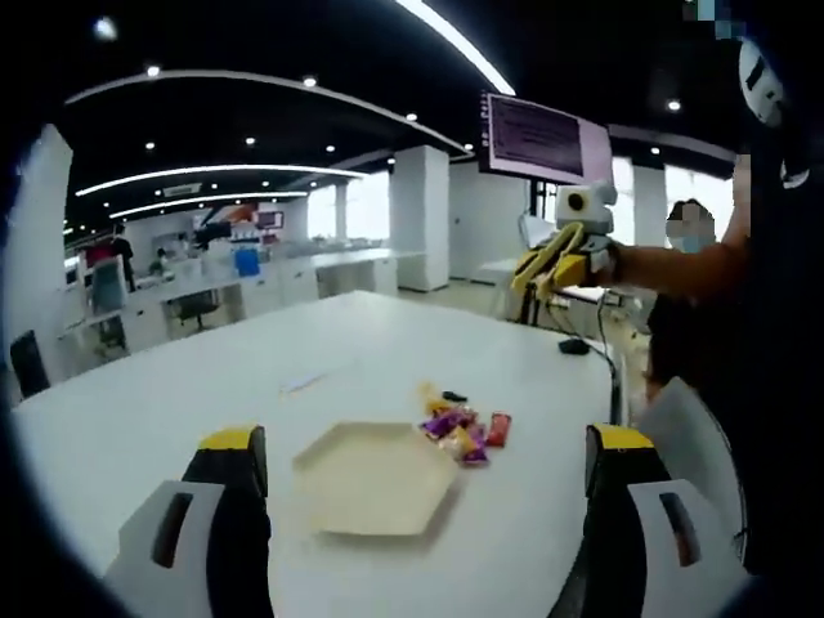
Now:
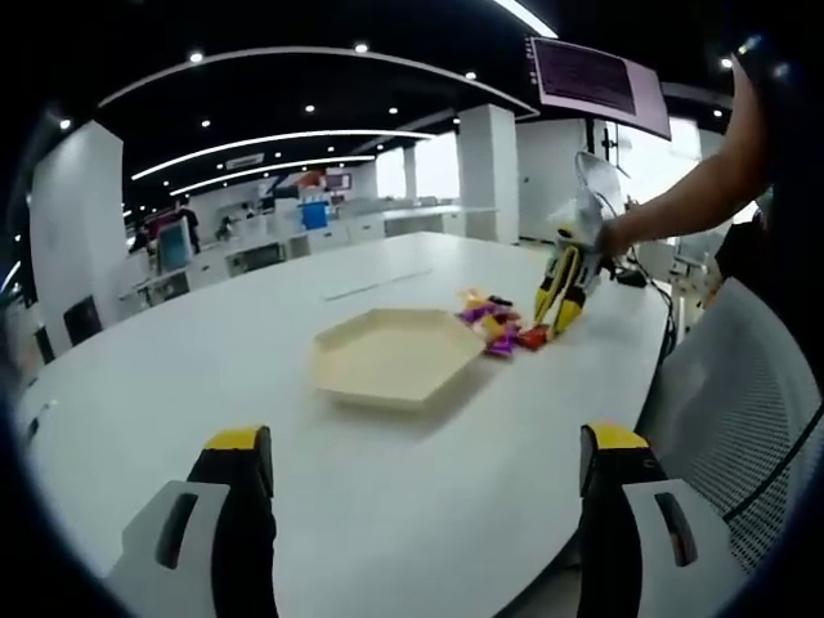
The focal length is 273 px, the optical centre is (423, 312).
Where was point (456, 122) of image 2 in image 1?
[391, 162]
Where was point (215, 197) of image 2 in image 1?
[151, 224]
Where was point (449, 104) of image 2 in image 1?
[387, 145]
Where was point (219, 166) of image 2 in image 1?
[157, 193]
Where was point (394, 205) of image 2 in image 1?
[325, 247]
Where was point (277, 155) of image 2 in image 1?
[213, 186]
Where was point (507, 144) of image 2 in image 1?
[440, 186]
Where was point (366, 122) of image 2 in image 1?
[303, 159]
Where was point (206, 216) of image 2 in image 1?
[141, 246]
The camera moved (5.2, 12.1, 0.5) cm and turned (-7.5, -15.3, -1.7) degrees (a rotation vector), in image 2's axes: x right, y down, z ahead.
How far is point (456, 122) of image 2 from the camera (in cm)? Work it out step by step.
In image 1: (391, 162)
Lens distortion: too large to triangulate
Depth: about 455.1 cm
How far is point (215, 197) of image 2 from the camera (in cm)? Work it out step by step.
In image 1: (151, 224)
Lens distortion: too large to triangulate
Depth: about 480.5 cm
